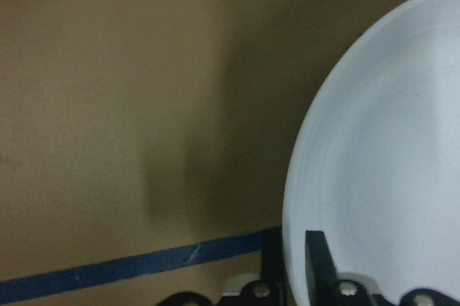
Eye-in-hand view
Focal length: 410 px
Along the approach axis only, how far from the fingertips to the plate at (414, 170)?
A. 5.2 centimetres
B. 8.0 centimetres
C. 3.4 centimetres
C
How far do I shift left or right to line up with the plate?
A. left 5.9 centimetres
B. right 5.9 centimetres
B
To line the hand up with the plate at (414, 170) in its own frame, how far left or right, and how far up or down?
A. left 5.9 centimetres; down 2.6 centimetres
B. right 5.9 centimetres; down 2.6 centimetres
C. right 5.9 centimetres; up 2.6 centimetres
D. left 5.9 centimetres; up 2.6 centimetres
C
